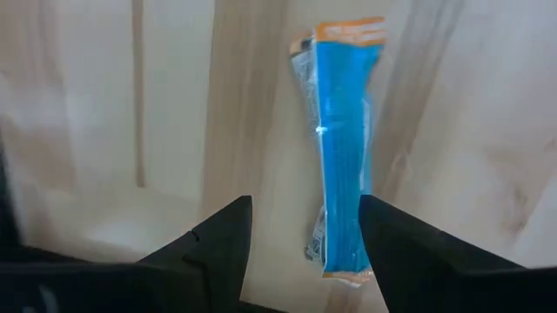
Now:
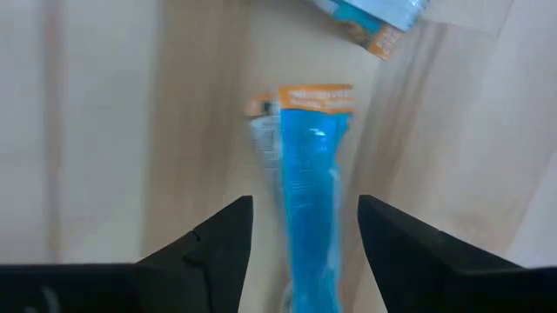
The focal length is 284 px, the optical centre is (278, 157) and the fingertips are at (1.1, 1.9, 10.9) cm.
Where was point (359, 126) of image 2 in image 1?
[391, 60]
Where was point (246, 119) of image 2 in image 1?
[288, 58]
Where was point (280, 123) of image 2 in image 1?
[316, 56]
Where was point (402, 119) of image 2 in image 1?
[433, 53]
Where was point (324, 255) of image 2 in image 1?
[355, 181]
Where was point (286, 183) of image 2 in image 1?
[321, 113]
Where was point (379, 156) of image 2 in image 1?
[411, 88]
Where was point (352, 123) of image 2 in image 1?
[383, 55]
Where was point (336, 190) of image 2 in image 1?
[367, 116]
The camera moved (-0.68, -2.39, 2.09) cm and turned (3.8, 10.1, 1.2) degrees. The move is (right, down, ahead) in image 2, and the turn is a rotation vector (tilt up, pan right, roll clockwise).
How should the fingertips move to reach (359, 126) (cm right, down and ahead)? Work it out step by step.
Same point in image 1: (391, 60)
Lens distortion: small
Without the rotation = (391, 60) rotated by (-3.8, -10.1, -1.2) degrees = (333, 83)
Disparity in y = 83 - 126 = -43 px
Pixels from centre = 83 - 157 = -74 px
Depth = (focal length * move down - pixels from centre * move ahead) / disparity = (284 * (-2.39) - (-74) * 2.09) / (-43) = (-678.76 - (-154.66)) / (-43) = -524.1 / (-43) = 12.2 cm
Right of the camera = (x - centre x) * depth / focal length = (359 - 278) * 12.2 / 284 = 3.5 cm
Down from the camera = (y - centre y) * depth / focal length = (126 - 157) * 12.2 / 284 = -1.3 cm
From the fingertips = (right, down, depth) - fingertips = (3.5, -1.3, 12.2) - (1.1, 1.9, 10.9) = (2.4, -3.2, 1.3) cm
Is that point where the fingertips would close? no
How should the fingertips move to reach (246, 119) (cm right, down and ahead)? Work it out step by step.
Same point in image 1: (288, 58)
Lens distortion: small
Without the rotation = (288, 58) rotated by (-3.8, -10.1, -1.2) degrees = (236, 78)
Disparity in y = 78 - 119 = -41 px
Pixels from centre = 78 - 157 = -79 px
Depth = (focal length * move down - pixels from centre * move ahead) / disparity = (284 * (-2.39) - (-79) * 2.09) / (-41) = (-678.76 - (-165.11)) / (-41) = -513.65 / (-41) = 12.5 cm
Right of the camera = (x - centre x) * depth / focal length = (246 - 278) * 12.5 / 284 = -1.4 cm
Down from the camera = (y - centre y) * depth / focal length = (119 - 157) * 12.5 / 284 = -1.7 cm
From the fingertips = (right, down, depth) - fingertips = (-1.4, -1.7, 12.5) - (1.1, 1.9, 10.9) = (-2.5, -3.6, 1.6) cm
Is that point where the fingertips would close? no
